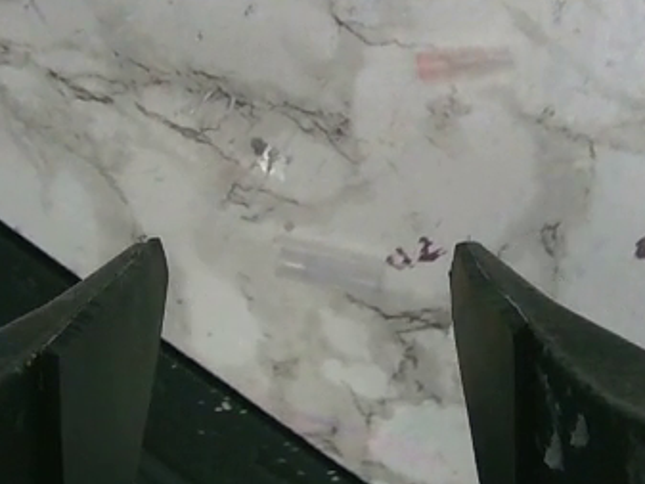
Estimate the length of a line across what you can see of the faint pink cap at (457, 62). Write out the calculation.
True size ≈ 3.5 cm
Edge pixels: (415, 65), (511, 60)
Size in the image = √((511 − 415)² + (65 − 60)²) = 96 px
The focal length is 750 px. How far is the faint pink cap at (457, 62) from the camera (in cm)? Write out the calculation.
Distance = focal length × true size / size in the image = 750 × 3.5 / 96 = 27.3 cm
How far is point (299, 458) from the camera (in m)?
0.305
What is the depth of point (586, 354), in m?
0.087
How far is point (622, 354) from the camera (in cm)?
8.8
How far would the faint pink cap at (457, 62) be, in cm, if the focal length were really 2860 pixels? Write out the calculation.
Distance = focal length × true size / size in the image = 2860 × 3.5 / 96 = 104.3 cm
